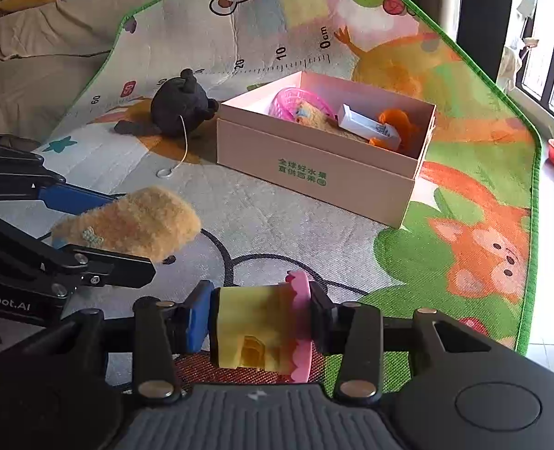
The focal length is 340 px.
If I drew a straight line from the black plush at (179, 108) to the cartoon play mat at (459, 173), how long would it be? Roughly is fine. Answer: 35 centimetres
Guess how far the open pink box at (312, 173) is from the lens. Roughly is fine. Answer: 30 centimetres
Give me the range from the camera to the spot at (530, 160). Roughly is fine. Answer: 41 centimetres
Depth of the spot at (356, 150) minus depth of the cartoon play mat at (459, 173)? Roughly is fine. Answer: -12 centimetres
